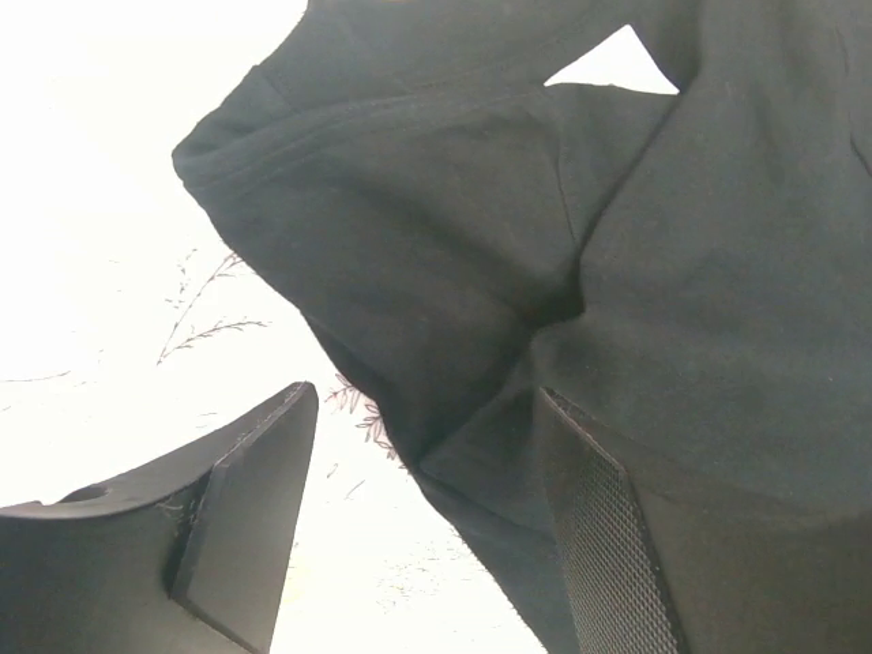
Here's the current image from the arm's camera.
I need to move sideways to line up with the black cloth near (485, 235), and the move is 2 cm right.
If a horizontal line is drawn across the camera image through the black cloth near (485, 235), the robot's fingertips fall below it.
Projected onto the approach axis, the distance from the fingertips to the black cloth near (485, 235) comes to 3 cm.
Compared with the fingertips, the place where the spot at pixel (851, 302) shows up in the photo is higher.
